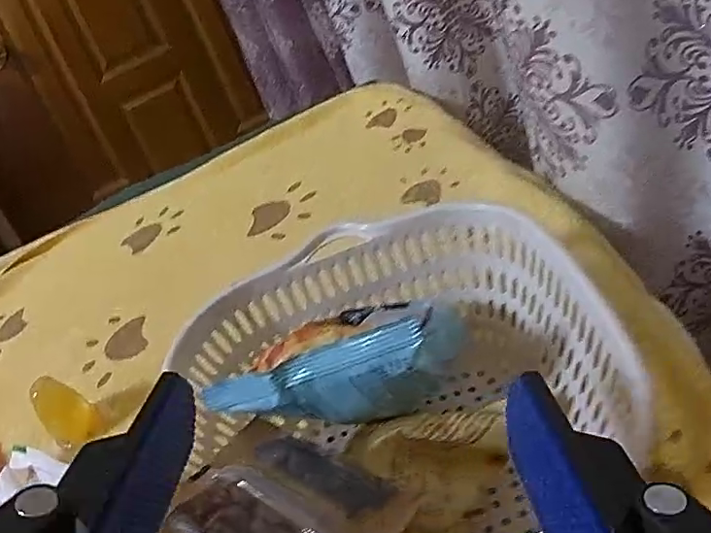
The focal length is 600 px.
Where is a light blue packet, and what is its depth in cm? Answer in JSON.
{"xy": [387, 369], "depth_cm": 18.8}
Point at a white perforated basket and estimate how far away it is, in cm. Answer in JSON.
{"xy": [532, 313], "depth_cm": 24.1}
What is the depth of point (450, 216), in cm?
25.8
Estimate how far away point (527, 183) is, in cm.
36.9
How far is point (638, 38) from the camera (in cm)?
27.3
